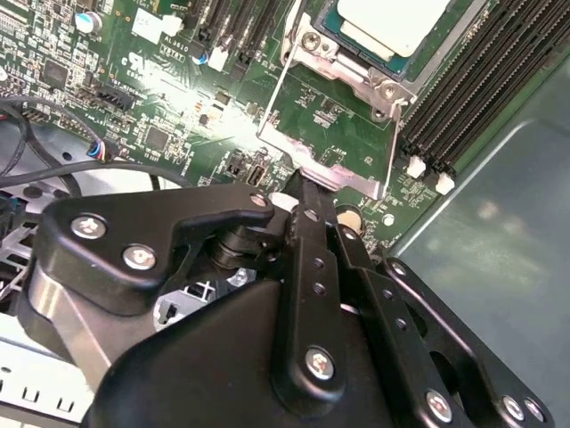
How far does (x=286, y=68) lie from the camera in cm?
17.2

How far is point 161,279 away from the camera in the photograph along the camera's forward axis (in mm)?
69

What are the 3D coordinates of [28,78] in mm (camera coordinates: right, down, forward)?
(-134, -70, 184)

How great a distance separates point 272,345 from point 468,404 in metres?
0.055

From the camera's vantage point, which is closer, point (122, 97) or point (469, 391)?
point (469, 391)

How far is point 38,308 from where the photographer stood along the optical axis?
0.071 meters

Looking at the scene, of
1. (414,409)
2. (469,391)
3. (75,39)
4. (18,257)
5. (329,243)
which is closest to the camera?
(414,409)

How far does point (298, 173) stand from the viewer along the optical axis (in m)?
0.160

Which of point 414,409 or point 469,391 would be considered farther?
point 469,391

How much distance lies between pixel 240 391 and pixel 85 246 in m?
0.038

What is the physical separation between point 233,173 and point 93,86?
0.087 metres

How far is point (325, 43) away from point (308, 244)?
0.113m

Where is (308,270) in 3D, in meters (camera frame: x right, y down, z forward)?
(0.006, 0.014, 0.087)

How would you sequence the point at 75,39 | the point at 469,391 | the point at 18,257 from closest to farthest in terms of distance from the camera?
the point at 469,391 < the point at 75,39 < the point at 18,257

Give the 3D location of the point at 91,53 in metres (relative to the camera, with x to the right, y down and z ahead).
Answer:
(-0.097, -0.080, 0.177)

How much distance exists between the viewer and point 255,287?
8.3 centimetres

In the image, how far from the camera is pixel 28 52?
17.7 centimetres

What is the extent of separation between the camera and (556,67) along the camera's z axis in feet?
0.573

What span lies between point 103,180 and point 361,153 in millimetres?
165

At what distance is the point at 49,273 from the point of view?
2.62 inches

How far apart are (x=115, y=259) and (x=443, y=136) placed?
0.592 ft

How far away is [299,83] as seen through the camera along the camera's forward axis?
182 millimetres

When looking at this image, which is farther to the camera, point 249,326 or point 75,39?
point 75,39
